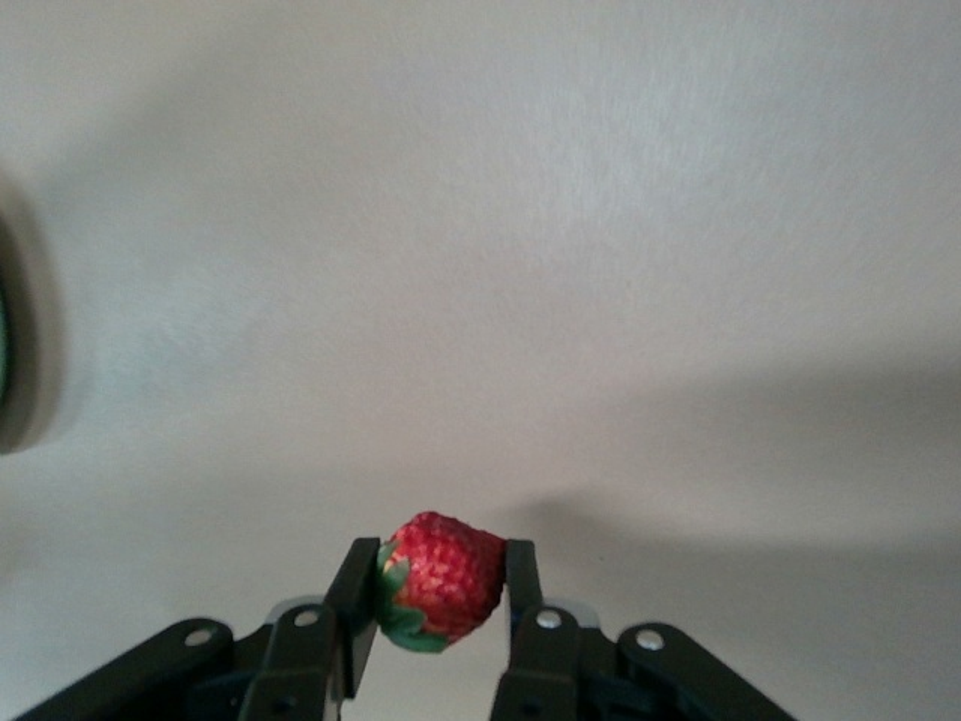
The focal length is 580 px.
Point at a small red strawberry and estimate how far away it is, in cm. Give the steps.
Pixel: (442, 567)
Edge pixels: (441, 515), (441, 649)
Size in pixels = 649 − 515 = 134 px
Actual size ≈ 3.1 cm
Depth = focal length × actual size ÷ size in pixels = 580 × 3.1 ÷ 134 = 13.4 cm
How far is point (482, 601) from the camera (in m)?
0.139
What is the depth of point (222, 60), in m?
0.253
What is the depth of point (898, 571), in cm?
16.7
